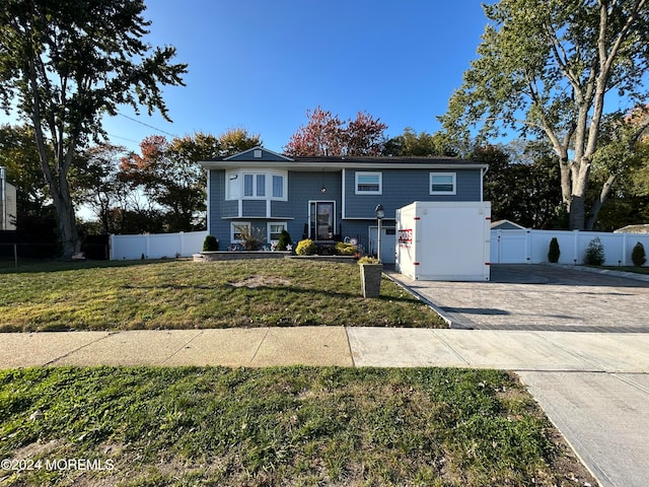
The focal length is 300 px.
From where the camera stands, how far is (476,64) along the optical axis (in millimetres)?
20484

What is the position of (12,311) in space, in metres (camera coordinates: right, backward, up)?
(-6.07, -5.78, -1.33)

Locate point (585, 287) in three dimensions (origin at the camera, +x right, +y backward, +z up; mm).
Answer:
(7956, -9047, -1344)

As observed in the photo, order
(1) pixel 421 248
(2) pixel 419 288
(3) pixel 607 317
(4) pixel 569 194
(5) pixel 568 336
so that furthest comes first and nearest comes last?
(4) pixel 569 194, (1) pixel 421 248, (2) pixel 419 288, (3) pixel 607 317, (5) pixel 568 336

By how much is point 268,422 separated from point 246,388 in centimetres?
61

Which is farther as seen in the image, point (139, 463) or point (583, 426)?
point (583, 426)

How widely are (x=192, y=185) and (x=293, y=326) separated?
79.6ft

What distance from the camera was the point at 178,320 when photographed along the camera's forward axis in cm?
543

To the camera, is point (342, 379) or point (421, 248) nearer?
point (342, 379)

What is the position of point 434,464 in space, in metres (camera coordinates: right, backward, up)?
(0.75, -2.03, -1.51)

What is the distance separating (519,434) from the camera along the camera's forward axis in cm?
232

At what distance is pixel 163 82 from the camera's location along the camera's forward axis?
57.9 feet

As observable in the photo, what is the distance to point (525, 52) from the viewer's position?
59.0ft

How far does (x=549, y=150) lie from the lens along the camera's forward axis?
2392 centimetres

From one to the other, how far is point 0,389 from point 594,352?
23.0 feet

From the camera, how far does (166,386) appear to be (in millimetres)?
3027

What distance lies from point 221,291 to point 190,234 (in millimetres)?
14207

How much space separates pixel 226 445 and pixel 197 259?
489 inches

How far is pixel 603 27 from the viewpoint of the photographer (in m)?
16.2

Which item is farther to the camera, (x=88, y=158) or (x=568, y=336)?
(x=88, y=158)

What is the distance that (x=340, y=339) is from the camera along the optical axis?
15.0 feet

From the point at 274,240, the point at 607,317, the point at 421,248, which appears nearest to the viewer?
the point at 607,317

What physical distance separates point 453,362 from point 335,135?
2560cm
